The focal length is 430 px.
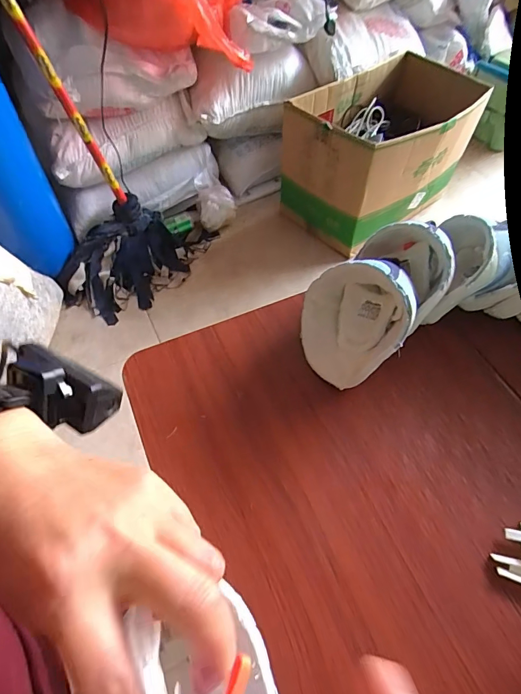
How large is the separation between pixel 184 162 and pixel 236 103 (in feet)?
0.700

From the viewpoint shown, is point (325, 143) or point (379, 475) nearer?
point (379, 475)

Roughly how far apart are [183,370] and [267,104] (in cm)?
109.3

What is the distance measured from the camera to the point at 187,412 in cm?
34.3

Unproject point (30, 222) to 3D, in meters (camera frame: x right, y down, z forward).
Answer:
(-0.571, -0.310, 1.060)

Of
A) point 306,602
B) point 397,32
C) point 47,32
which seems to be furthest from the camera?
point 397,32

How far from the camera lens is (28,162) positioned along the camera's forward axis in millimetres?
1020

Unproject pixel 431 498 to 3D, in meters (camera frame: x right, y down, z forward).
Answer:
(0.123, 0.109, 0.305)

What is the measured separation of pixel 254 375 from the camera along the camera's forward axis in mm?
359

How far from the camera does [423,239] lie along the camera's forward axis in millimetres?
360

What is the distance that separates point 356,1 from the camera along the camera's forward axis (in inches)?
47.69

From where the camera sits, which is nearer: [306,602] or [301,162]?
[306,602]

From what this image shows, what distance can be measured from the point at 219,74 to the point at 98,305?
68.0cm

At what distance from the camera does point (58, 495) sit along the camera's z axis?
18.2 cm

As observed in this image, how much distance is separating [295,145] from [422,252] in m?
0.893

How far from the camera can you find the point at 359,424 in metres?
0.336

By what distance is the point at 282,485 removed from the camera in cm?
30.9

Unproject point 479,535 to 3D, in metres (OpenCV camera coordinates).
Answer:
(0.149, 0.128, 0.290)

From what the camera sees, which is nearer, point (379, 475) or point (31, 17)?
point (379, 475)

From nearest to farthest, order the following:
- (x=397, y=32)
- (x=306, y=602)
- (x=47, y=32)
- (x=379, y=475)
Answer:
(x=306, y=602)
(x=379, y=475)
(x=47, y=32)
(x=397, y=32)

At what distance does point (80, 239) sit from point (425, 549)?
115.2 centimetres

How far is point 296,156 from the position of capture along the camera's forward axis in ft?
3.778

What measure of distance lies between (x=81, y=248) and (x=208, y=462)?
98.2 centimetres
